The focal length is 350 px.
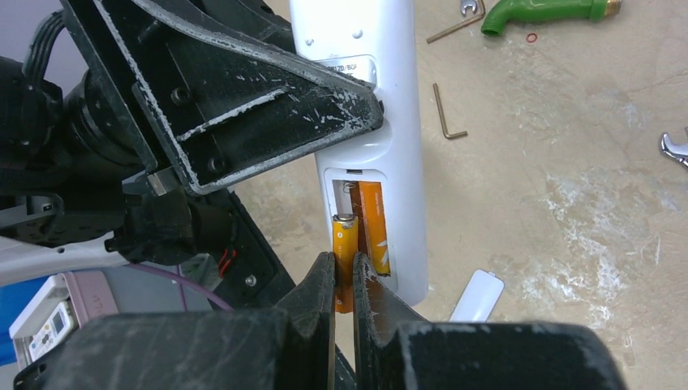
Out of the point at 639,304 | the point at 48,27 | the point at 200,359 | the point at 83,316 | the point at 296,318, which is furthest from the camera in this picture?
the point at 83,316

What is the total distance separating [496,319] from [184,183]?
0.930 feet

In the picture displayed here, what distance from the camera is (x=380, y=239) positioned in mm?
144

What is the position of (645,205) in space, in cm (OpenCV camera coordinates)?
(23.1, 0.5, 27.2)

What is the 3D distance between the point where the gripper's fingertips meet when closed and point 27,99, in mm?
169

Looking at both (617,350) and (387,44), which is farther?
(617,350)

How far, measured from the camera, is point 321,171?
0.471ft

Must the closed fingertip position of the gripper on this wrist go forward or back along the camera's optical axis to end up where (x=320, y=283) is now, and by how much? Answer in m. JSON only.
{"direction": "back", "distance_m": 0.045}

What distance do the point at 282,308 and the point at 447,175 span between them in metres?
0.286

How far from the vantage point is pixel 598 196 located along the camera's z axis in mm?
287

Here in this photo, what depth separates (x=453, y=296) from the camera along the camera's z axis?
1.084 ft

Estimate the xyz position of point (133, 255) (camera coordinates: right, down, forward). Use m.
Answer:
(-0.213, 0.055, 0.343)

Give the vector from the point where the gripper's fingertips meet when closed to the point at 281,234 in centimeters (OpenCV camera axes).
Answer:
(-8.2, 1.6, 27.9)

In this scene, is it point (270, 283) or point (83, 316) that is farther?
point (83, 316)

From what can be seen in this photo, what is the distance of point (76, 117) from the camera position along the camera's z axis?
0.583 feet

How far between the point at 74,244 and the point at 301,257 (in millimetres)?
216

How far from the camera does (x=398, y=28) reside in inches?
4.50

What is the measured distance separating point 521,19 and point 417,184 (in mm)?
271

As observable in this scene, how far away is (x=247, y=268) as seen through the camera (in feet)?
1.444

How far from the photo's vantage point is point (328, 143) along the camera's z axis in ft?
0.403

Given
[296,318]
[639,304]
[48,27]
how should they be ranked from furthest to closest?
[639,304], [48,27], [296,318]

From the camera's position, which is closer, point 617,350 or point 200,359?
point 200,359

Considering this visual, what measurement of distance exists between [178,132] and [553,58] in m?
0.320

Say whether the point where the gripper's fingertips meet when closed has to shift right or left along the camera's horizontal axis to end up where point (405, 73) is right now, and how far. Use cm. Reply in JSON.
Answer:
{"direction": "right", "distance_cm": 2.1}

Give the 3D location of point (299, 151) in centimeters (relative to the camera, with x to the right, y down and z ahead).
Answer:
(-1.8, -1.7, 12.8)

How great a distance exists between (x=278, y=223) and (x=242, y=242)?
58 mm

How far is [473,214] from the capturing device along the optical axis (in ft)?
1.081
